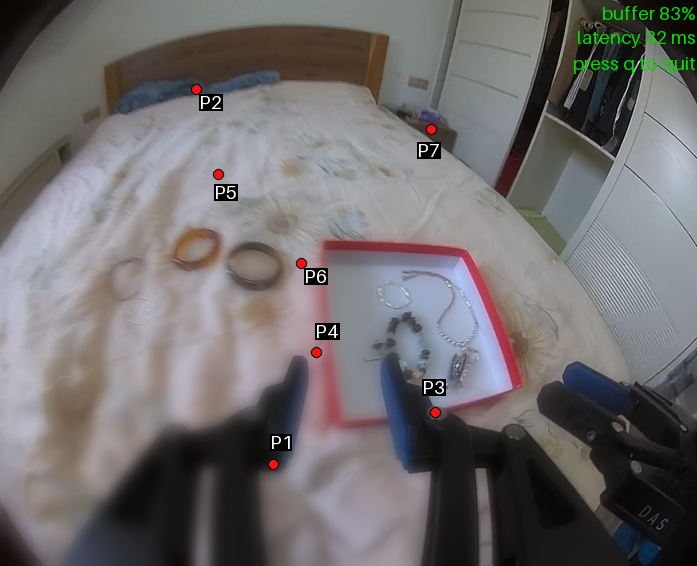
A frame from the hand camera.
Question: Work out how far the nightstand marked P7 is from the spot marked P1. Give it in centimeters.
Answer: I'd say 186.4cm.

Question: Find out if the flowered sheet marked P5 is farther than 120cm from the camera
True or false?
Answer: false

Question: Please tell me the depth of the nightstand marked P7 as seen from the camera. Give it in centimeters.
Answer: That's 143.7cm.

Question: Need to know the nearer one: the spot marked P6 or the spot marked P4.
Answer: The spot marked P4 is closest.

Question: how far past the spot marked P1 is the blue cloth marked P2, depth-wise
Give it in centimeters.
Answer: I'd say 86.7cm.

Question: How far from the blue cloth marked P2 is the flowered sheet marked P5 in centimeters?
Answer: Straight line: 106.9cm.

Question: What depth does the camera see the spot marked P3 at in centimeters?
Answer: The spot marked P3 sits about 7.6cm away.

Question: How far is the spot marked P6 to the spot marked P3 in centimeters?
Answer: approx 28.6cm

